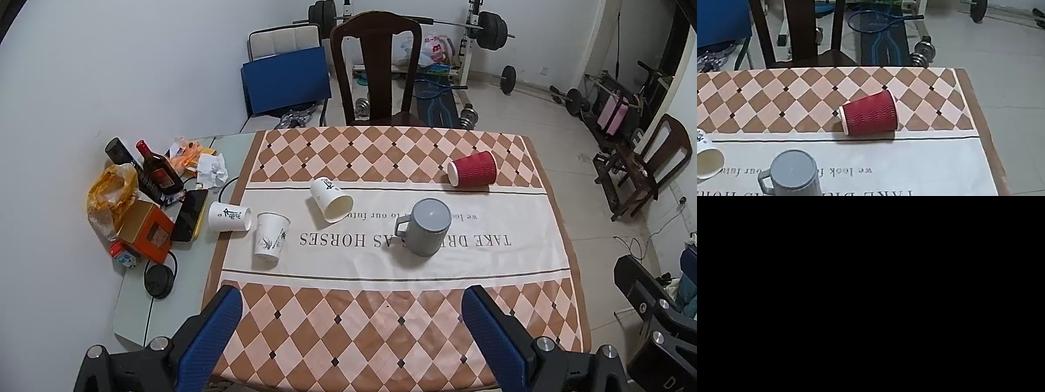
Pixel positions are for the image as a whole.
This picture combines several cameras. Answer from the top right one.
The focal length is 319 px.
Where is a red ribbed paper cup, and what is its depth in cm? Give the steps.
Location: (867, 113)
Edge pixels: (841, 122), (895, 109)
Size in the image = √((895 - 841)² + (122 - 109)²) = 56 px
Actual size ≈ 11.0 cm
Depth = focal length · actual size / size in the image = 319 · 11.0 / 56 = 62.7 cm
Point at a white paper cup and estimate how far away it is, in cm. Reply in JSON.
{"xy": [703, 154], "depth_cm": 54.8}
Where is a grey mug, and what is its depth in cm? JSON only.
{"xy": [794, 182], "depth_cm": 47.9}
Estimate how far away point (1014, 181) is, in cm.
145.3
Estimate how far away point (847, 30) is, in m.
1.98
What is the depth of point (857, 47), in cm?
186.3
